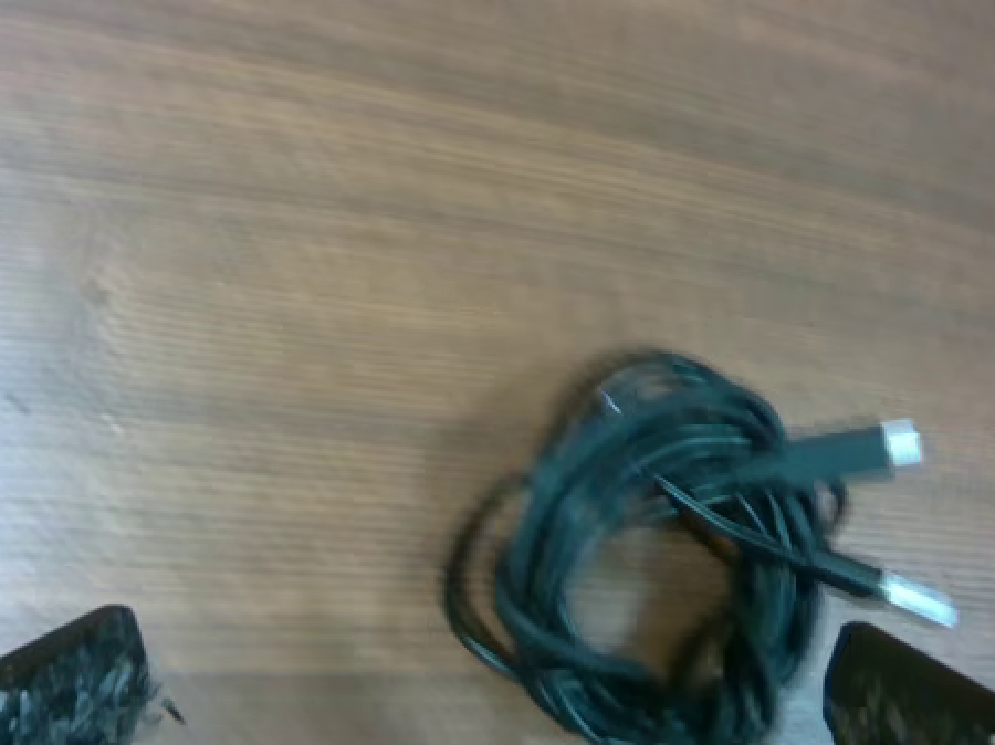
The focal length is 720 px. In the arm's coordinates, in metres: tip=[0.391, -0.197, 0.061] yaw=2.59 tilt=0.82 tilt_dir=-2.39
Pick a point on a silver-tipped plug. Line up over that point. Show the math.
Silver-tipped plug: at (909, 595)
Going straight down, the gripper lands at: (402, 646)
Offset right in the image ≈ 0.096 m
Offset up in the image ≈ 0.011 m
Image right, in the arm's axes = (cos(yaw), sin(yaw)) = (cos(2.59), sin(2.59)) = (-0.852, 0.524)
Image up, in the arm's axes = (-sin(yaw), cos(yaw)) = (-0.524, -0.852)
Move = offset right · image right + offset up · image up = 0.096 · (-0.852, 0.524) + 0.011 · (-0.524, -0.852) = (-0.088, 0.041) m
New position = tip + move = (0.391, -0.197) + (-0.088, 0.041) = (0.303, -0.156) m
Distance to move = √((-0.088)² + 0.041²) = 0.097 m
Lined up already (within 0.02 m)? 0.097 ≥ 0.02, so no
